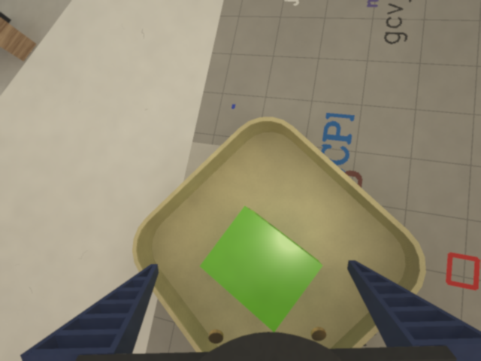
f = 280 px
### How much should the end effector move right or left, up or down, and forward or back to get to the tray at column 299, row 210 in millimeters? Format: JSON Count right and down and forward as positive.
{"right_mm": 32, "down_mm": -19, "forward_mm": 32}

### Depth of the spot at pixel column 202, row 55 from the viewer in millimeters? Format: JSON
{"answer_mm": 225}

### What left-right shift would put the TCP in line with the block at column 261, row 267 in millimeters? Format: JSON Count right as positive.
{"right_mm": 3}

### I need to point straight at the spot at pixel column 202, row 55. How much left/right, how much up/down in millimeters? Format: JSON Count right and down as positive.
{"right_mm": -36, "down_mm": -119}

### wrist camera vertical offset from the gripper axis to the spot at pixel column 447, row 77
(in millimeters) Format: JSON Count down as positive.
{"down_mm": -102}

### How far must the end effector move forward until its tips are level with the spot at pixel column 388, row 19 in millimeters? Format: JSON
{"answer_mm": 93}

